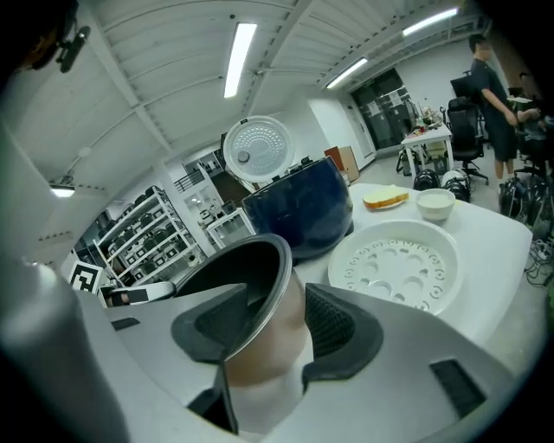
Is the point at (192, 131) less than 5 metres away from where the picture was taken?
Yes.

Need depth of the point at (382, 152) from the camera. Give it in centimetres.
343.5

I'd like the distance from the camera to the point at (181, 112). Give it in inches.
64.7

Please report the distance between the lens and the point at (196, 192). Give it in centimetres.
564.5

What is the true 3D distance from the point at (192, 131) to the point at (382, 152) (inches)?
222.9

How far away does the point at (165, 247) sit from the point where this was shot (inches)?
86.3

